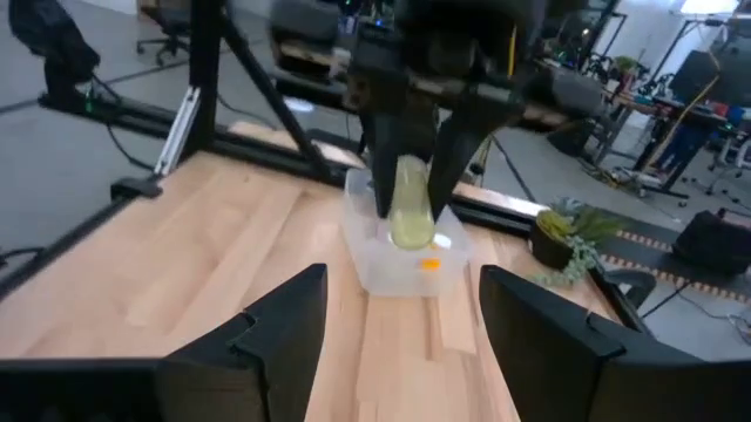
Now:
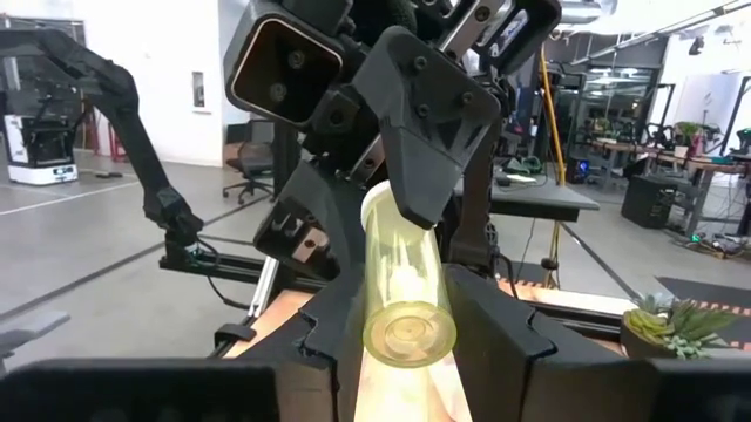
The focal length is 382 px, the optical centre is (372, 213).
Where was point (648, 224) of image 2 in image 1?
[566, 150]
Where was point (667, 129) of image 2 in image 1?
[606, 61]
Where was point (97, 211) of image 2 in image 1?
out of view
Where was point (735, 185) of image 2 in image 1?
[644, 126]
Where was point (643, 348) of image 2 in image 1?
[547, 245]
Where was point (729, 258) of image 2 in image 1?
[620, 188]
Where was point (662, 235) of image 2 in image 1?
[574, 161]
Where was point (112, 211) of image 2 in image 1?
out of view
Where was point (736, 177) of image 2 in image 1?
[648, 118]
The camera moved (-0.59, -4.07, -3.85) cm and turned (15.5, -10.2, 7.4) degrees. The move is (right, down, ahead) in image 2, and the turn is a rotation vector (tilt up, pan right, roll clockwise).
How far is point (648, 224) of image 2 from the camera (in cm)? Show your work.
In image 1: (566, 150)
Lens distortion: small
With the camera's turn undone = (566, 150) rotated by (-15.5, 10.2, -7.4) degrees = (652, 221)
Parallax in x = 652 - 648 = 4 px, too small to triangulate
Estimated depth: about 425.0 cm
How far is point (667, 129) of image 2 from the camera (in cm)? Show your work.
In image 1: (606, 61)
Lens distortion: small
With the camera's turn undone = (606, 61) rotated by (-15.5, 10.2, -7.4) degrees = (669, 126)
Parallax in y = 126 - 129 = -3 px, too small to triangulate
Estimated depth: about 456.5 cm
